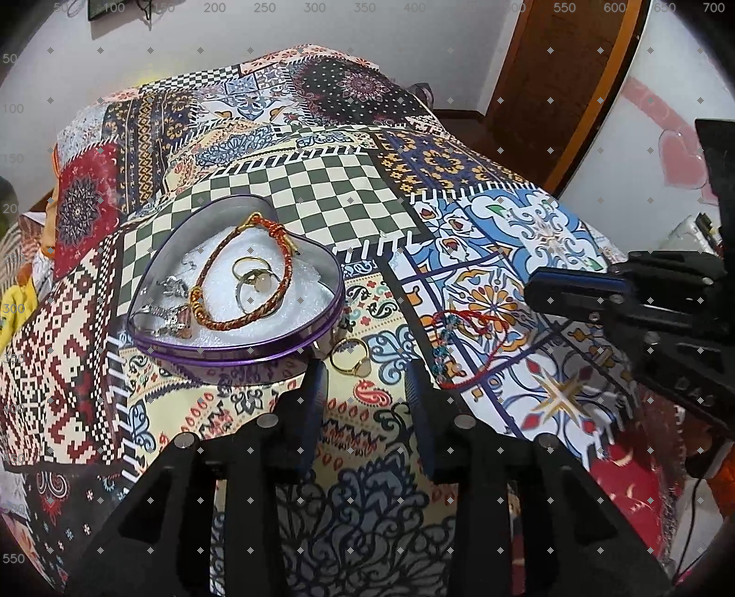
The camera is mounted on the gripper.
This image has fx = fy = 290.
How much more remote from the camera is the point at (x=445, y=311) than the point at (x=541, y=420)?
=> 41 mm
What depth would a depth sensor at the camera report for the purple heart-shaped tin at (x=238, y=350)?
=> 93 mm
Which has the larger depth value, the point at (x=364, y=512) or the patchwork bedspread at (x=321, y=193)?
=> the patchwork bedspread at (x=321, y=193)
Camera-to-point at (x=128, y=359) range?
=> 116 mm
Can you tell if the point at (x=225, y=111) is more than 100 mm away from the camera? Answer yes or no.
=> yes
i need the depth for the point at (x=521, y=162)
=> 1496 mm
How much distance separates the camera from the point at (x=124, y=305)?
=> 124 mm
